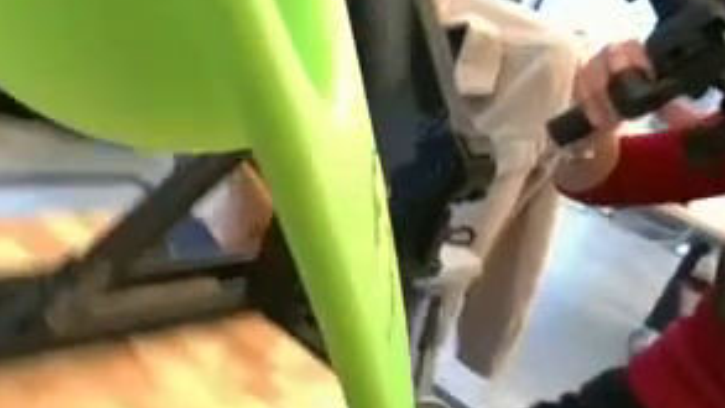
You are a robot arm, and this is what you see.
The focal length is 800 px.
Camera-to-point x=627, y=312 range?
[a] 30.1 inches
[b] 261.5 inches
[c] 127.2 inches
[d] 61.9 inches
Answer: c
Camera-to-point x=436, y=226 range?
[a] 33.0 inches
[b] 19.8 inches
[c] 11.8 inches
[d] 7.1 inches
Answer: a
Camera-to-point x=535, y=13 range?
[a] 24.1 inches
[b] 53.1 inches
Answer: b
Camera-to-point x=233, y=389 range?
[a] 43.9 inches
[b] 4.6 inches
[c] 20.7 inches
[d] 9.8 inches
Answer: c
Camera-to-point x=132, y=243 range?
[a] 28.3 inches
[b] 8.9 inches
[c] 13.1 inches
[d] 19.2 inches
Answer: d
